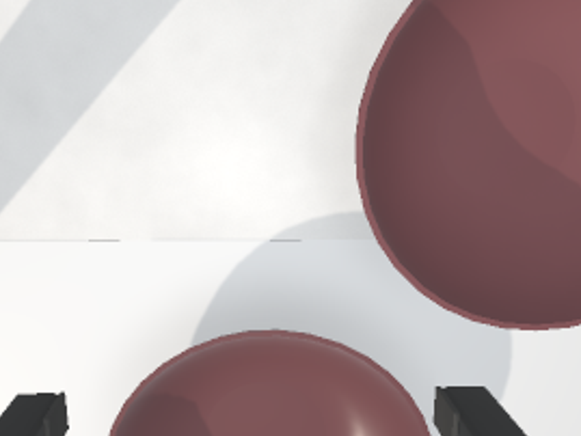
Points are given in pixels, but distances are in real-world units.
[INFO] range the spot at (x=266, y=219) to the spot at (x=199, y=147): 5 cm
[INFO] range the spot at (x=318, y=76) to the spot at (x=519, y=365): 20 cm
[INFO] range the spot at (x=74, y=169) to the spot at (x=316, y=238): 13 cm
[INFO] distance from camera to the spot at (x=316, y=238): 31 cm
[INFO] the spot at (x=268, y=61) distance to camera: 29 cm
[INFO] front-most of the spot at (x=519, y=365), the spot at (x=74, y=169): the spot at (x=74, y=169)
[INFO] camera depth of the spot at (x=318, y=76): 29 cm
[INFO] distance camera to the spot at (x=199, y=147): 29 cm
